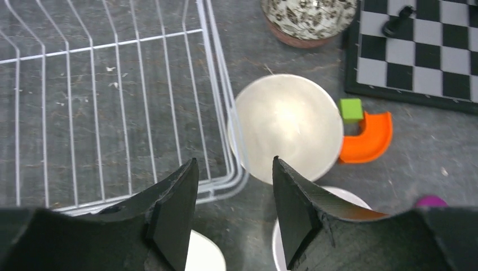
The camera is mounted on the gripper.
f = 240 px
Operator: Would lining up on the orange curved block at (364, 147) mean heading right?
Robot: yep
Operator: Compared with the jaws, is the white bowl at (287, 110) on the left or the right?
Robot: right
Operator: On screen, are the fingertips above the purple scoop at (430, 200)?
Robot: yep
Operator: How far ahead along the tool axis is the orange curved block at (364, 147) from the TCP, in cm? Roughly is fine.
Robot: 9 cm
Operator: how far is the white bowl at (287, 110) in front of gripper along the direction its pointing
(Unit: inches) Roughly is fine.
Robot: 5 in
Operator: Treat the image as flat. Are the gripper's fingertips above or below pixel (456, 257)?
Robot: above
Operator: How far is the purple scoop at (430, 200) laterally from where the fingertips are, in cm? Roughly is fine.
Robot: 23 cm to the right
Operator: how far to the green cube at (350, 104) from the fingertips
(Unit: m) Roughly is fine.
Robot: 0.21 m
